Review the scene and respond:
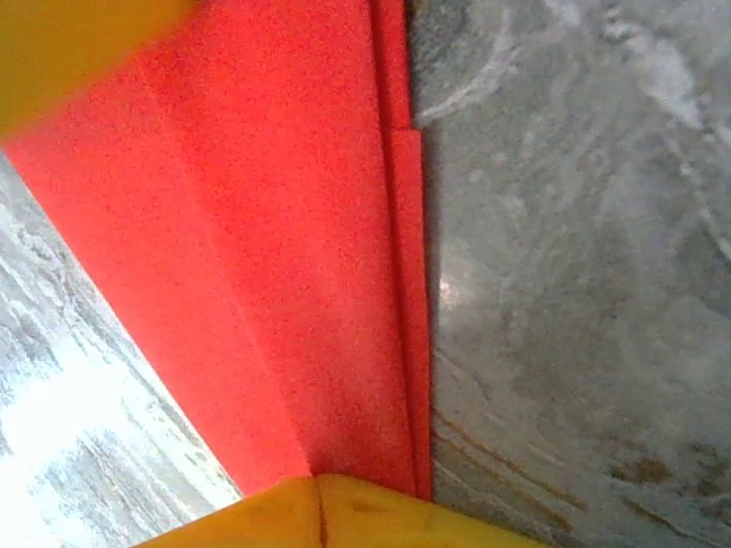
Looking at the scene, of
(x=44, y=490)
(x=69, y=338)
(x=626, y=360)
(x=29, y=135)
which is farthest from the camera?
(x=44, y=490)

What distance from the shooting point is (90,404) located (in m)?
0.134

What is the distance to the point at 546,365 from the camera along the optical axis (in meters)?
0.065

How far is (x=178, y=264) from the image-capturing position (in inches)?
3.76

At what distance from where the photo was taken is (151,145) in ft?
0.292

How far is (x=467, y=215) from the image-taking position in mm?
65

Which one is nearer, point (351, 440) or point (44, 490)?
point (351, 440)

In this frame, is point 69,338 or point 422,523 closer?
point 422,523

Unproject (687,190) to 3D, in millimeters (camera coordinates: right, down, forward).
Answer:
(26, -7, 52)

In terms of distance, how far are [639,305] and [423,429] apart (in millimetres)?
31

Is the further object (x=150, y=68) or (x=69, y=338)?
(x=69, y=338)

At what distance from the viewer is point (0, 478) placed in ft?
0.640

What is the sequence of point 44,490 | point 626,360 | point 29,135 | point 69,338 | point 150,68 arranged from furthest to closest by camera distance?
point 44,490 → point 69,338 → point 29,135 → point 150,68 → point 626,360

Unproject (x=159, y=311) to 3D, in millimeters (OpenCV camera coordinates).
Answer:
(-35, 6, 103)

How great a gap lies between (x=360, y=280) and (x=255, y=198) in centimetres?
1.8

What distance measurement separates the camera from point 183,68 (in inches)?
3.03

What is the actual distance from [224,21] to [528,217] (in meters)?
0.042

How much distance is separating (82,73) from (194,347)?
0.051 metres

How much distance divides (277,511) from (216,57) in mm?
57

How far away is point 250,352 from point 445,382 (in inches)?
1.27

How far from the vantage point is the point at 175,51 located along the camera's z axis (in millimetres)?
77

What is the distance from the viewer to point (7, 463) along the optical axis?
0.186m

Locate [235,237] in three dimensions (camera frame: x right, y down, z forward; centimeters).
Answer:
(-1.8, -0.5, 8.3)
